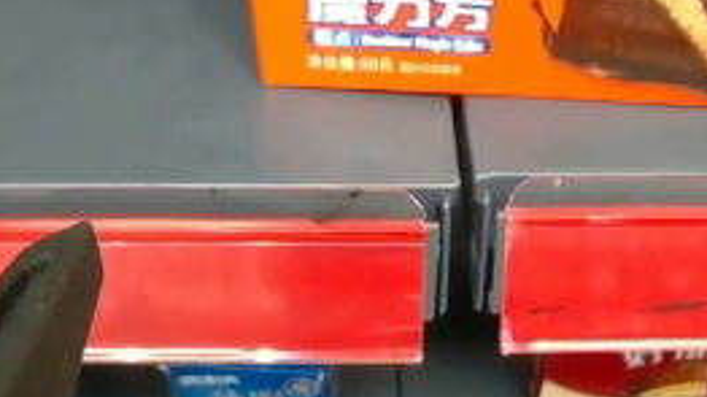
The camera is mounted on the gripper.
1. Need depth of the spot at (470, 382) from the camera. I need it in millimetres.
623 mm
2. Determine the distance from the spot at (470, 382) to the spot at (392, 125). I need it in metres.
0.414 m
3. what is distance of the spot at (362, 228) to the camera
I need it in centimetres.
22.4 cm
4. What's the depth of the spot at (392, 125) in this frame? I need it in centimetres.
24.4 cm
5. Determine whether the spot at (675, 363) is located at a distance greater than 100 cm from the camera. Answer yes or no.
No
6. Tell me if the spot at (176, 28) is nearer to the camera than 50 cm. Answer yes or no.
Yes
